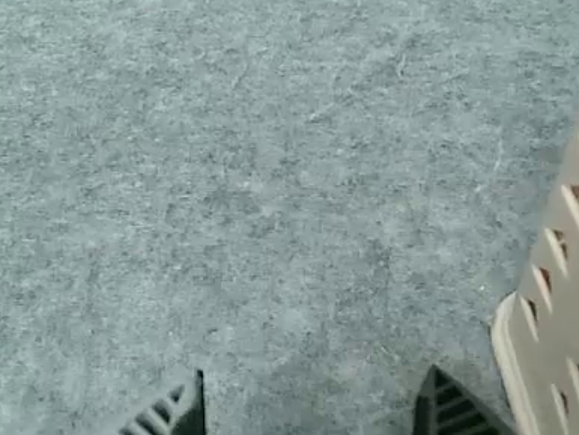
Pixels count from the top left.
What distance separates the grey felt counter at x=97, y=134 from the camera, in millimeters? 220 mm.
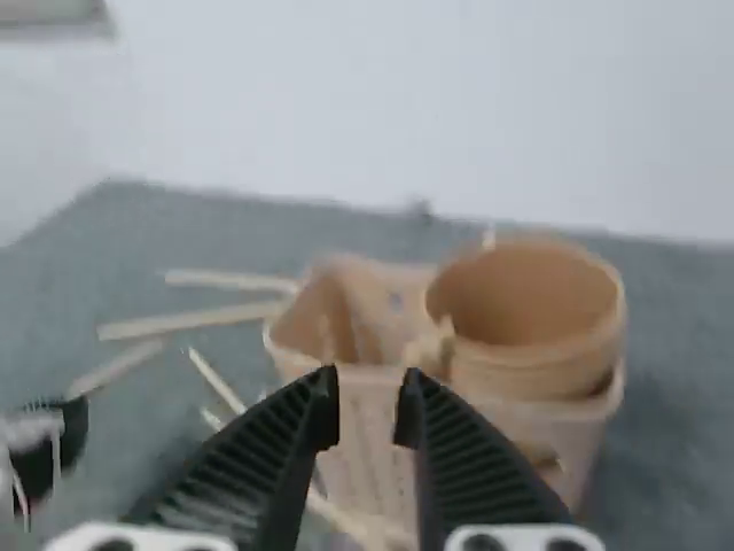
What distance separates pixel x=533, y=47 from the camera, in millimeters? 460 mm.
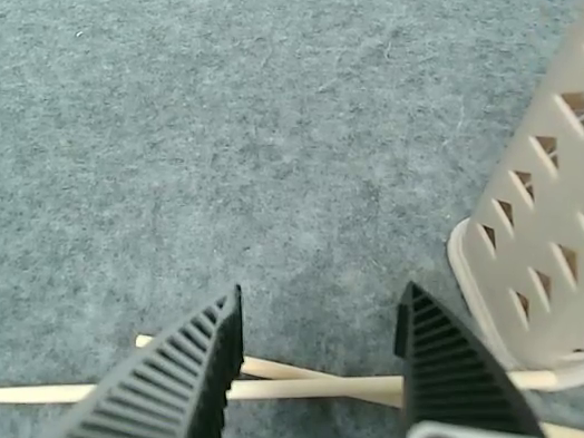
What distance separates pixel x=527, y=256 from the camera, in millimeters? 146 mm.
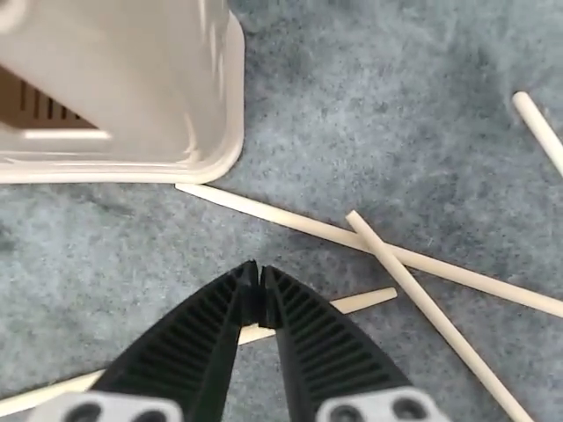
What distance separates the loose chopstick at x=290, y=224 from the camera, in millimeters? 148 mm.
